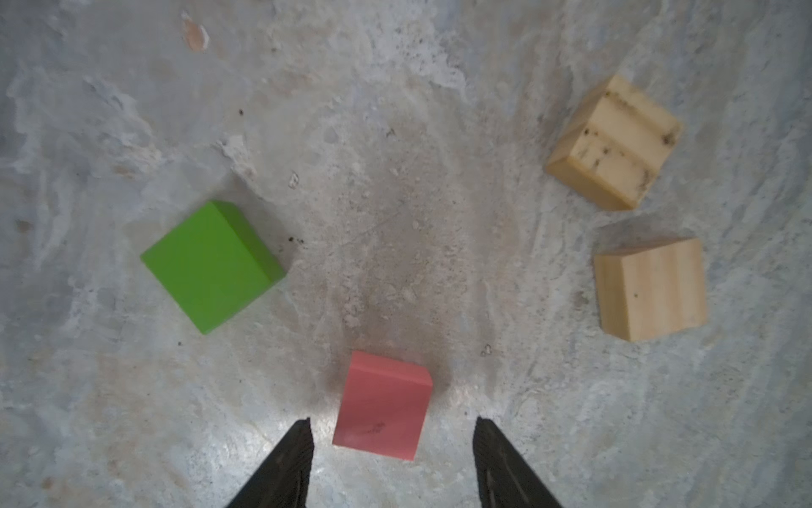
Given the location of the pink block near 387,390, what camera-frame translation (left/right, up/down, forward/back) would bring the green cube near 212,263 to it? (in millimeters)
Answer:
56 mm to the right / 41 mm down / 9 mm forward.
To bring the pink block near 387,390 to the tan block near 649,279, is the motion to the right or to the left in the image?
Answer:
Right.
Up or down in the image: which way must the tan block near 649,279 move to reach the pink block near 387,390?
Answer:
Down.
